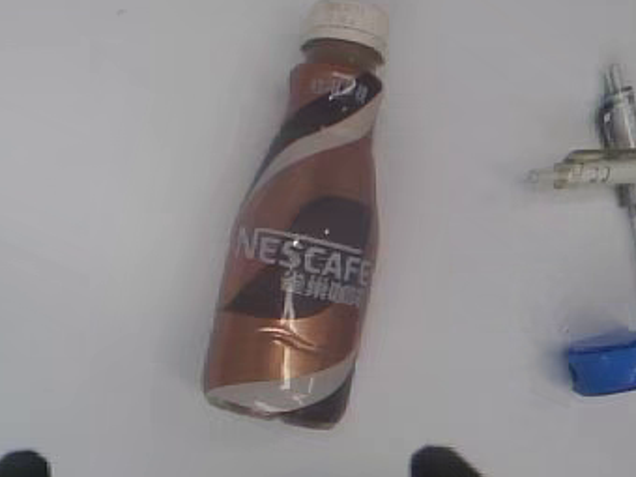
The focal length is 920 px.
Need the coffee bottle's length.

Approx. 16.2 centimeters

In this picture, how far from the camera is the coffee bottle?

Approx. 33.8 centimeters

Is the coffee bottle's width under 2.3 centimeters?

No

